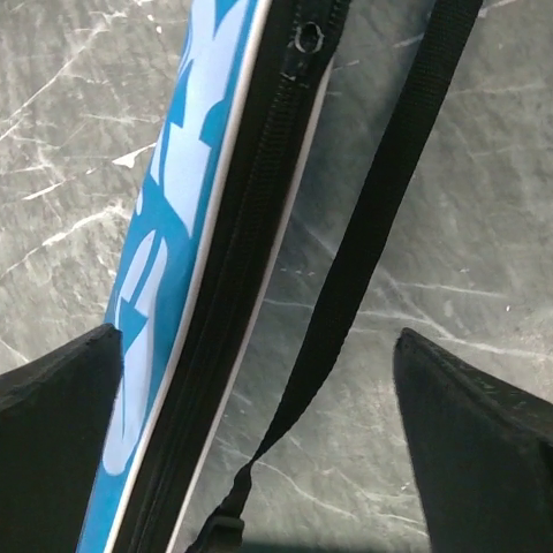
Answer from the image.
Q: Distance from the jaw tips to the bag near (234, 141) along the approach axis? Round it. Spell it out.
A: four centimetres
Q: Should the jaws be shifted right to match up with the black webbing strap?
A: yes
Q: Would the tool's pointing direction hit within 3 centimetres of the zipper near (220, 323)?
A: yes
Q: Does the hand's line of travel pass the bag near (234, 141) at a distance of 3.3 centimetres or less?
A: no
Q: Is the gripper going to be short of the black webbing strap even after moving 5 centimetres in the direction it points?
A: yes
